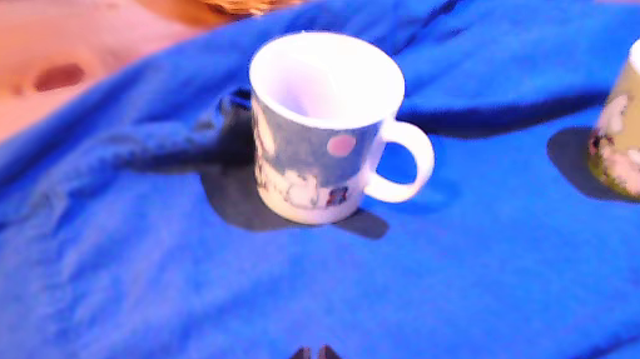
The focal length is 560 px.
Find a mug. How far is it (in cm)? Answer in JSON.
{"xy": [327, 98], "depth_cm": 33.5}
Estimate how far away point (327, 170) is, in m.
0.29
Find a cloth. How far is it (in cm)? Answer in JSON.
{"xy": [99, 290], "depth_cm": 29.1}
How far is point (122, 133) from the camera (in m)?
0.33
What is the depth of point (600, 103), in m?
0.42
